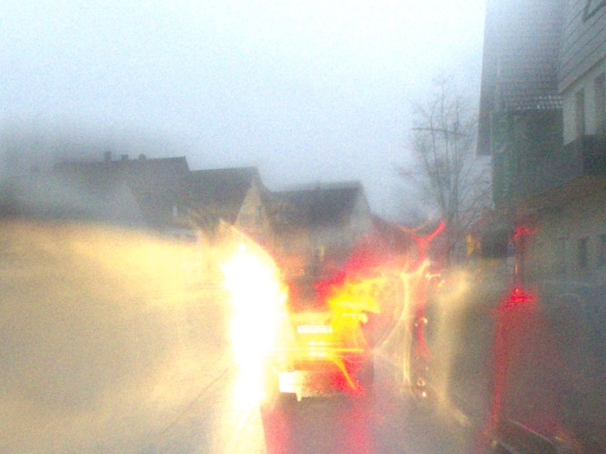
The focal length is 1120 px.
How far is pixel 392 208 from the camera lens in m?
24.6

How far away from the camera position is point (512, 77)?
36.9 m

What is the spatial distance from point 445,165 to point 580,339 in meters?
15.9

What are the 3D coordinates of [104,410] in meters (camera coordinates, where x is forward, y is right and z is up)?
(13.43, -2.38, -2.10)

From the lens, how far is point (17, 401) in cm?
1396

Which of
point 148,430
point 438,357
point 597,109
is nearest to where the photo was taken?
point 148,430

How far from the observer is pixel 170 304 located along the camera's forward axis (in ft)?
129

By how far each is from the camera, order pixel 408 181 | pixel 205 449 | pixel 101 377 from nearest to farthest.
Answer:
pixel 205 449 < pixel 101 377 < pixel 408 181

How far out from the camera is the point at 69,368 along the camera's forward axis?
19.8 metres

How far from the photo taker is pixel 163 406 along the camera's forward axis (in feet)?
45.5

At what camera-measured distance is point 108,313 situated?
29.8 m

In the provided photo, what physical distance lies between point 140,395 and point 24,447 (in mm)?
5136

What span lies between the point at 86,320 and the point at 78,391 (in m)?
11.7

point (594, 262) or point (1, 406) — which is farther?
point (594, 262)

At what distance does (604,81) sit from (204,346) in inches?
444

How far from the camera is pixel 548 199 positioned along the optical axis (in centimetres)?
2924

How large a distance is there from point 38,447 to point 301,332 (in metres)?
6.24

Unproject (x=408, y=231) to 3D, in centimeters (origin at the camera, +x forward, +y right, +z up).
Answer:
(2501, 235, -10)

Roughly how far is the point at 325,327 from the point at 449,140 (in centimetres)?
977

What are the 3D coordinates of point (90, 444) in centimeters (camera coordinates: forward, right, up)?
(1072, -204, -199)

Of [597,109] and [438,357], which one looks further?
[597,109]

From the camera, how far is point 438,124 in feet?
82.4

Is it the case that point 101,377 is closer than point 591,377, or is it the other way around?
point 591,377
